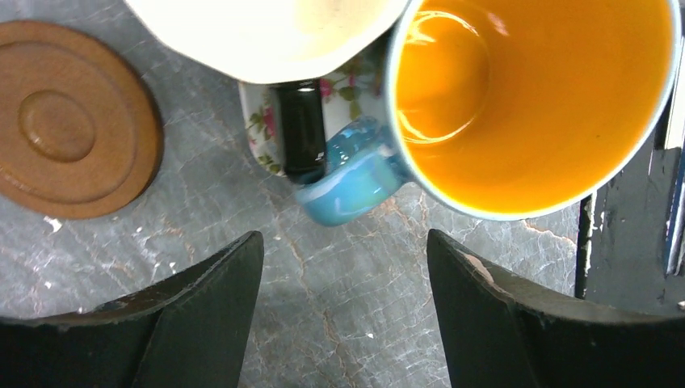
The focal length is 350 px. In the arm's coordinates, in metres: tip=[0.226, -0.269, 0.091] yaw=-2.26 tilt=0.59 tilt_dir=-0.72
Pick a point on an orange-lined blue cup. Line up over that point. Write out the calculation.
Orange-lined blue cup: pixel (526, 97)
Where the gripper would land: (341, 187)
Offset right in the picture ≈ 0.081 m
Offset up in the picture ≈ 0.057 m
Picture right, in the arm's axes = (cos(yaw), sin(yaw)) = (cos(-2.26), sin(-2.26)) = (-0.636, -0.772)
Picture up, in the arm's axes = (-sin(yaw), cos(yaw)) = (0.772, -0.636)
Move = offset right * picture right + offset up * picture up = 0.081 * (-0.636, -0.772) + 0.057 * (0.772, -0.636) = (-0.008, -0.099) m
New position = tip + move = (0.226, -0.269) + (-0.008, -0.099) = (0.218, -0.368) m
Length of the move = sqrt((-0.008)^2 + (-0.099)^2) = 0.099 m
Lined up before moving (within 0.02 m)? 0.099 >= 0.02, so no
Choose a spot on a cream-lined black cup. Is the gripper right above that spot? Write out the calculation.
Cream-lined black cup: pixel (266, 33)
Where the gripper would land: (341, 187)
Offset right in the picture ≈ -0.020 m
Offset up in the picture ≈ 0.075 m
Picture right, in the arm's axes = (cos(yaw), sin(yaw)) = (cos(-2.26), sin(-2.26)) = (-0.636, -0.772)
Picture up, in the arm's axes = (-sin(yaw), cos(yaw)) = (0.772, -0.636)
Move = offset right * picture right + offset up * picture up = -0.020 * (-0.636, -0.772) + 0.075 * (0.772, -0.636) = (0.071, -0.032) m
New position = tip + move = (0.226, -0.269) + (0.071, -0.032) = (0.297, -0.301) m
Length of the move = sqrt(0.071^2 + (-0.032)^2) = 0.078 m
Lined up (within 0.02 m)? 0.078 >= 0.02, so no
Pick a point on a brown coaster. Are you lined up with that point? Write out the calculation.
Brown coaster: pixel (73, 122)
Where the gripper would land: (341, 187)
Offset right in the picture ≈ -0.153 m
Offset up in the picture ≈ 0.044 m
Picture right, in the arm's axes = (cos(yaw), sin(yaw)) = (cos(-2.26), sin(-2.26)) = (-0.636, -0.772)
Picture up, in the arm's axes = (-sin(yaw), cos(yaw)) = (0.772, -0.636)
Move = offset right * picture right + offset up * picture up = -0.153 * (-0.636, -0.772) + 0.044 * (0.772, -0.636) = (0.131, 0.090) m
New position = tip + move = (0.226, -0.269) + (0.131, 0.090) = (0.357, -0.179) m
Length of the move = sqrt(0.131^2 + 0.090^2) = 0.159 m
Lined up (within 0.02 m)? 0.159 >= 0.02, so no
